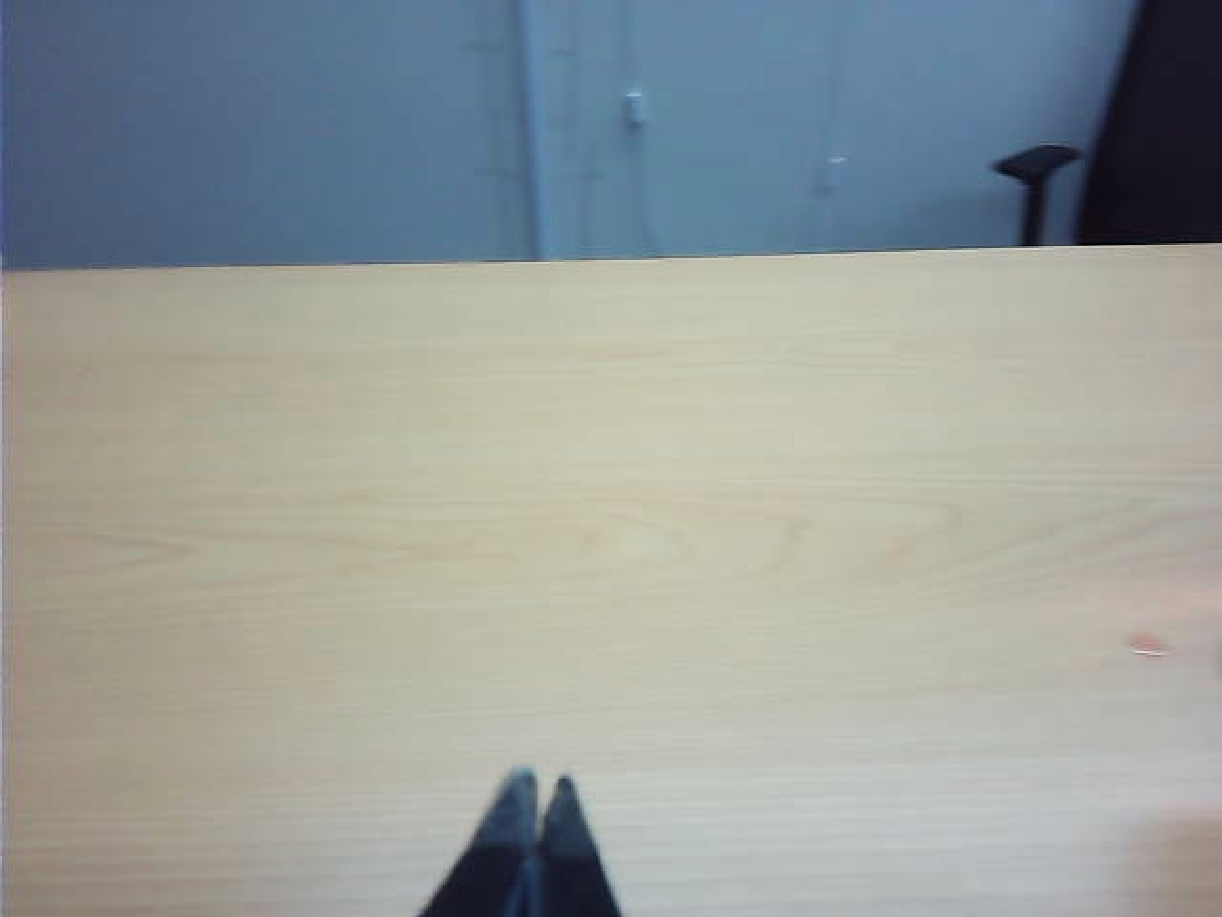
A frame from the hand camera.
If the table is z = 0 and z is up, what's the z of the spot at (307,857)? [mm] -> Approximately 0 millimetres
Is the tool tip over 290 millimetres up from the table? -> No
